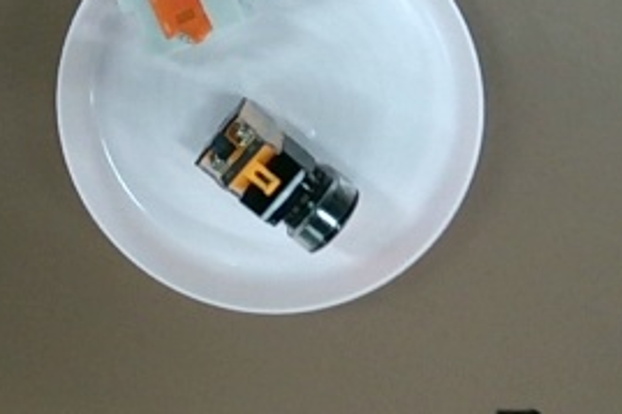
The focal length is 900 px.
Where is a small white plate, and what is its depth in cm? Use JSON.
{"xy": [359, 58], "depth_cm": 39.2}
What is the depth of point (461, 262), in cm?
41.3
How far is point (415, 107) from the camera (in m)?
0.393
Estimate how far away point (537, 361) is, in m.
0.420
